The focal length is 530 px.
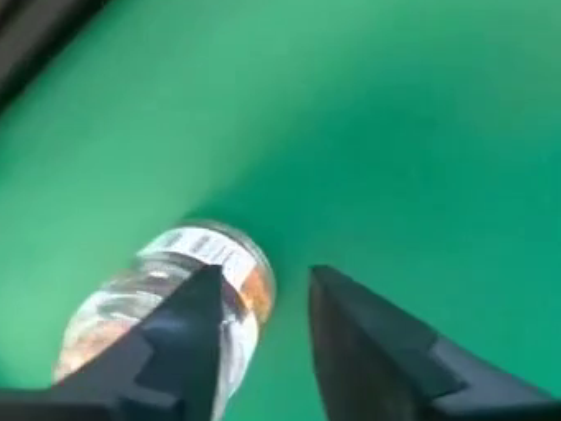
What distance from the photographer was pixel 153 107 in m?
0.148

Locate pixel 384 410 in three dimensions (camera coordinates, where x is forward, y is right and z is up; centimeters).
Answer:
(7.1, 1.3, -2.6)

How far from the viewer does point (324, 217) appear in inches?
5.87

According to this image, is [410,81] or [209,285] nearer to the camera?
[209,285]

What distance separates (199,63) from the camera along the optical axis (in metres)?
0.142

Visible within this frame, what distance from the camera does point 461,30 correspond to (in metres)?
0.129

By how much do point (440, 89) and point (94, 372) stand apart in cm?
10.6

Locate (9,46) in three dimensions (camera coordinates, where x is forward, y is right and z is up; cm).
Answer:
(13.6, -7.4, 4.5)

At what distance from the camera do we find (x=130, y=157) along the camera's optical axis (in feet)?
0.505

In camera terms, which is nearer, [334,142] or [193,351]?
[193,351]

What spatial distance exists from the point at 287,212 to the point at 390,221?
2.8cm

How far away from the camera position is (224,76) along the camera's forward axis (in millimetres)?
142

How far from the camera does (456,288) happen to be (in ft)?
0.486

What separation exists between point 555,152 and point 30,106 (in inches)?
5.66

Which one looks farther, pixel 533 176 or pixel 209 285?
pixel 533 176

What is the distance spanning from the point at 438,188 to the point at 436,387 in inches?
3.35

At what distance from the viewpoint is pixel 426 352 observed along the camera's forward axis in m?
0.071
